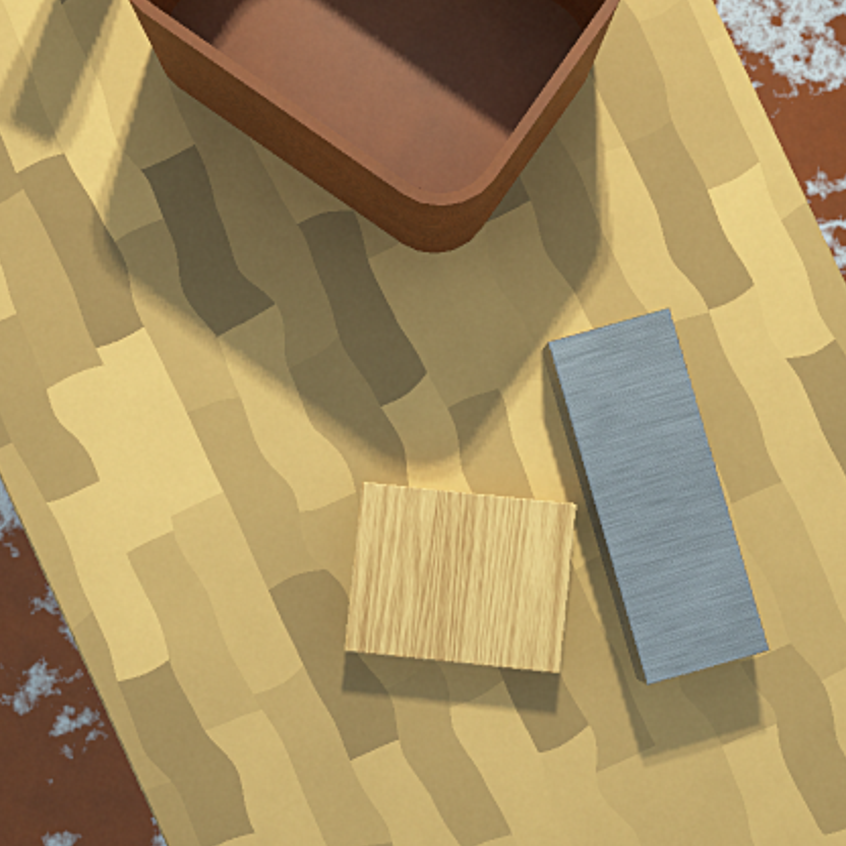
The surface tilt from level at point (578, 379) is 0 degrees.
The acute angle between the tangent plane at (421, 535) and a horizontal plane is 0 degrees.
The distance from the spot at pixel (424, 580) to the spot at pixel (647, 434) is 6.1 inches.
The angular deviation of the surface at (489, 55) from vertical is 90 degrees.
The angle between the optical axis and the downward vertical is 6 degrees.
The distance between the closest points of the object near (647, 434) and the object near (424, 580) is 0.3 inches.
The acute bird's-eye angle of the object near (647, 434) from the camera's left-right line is 74 degrees.
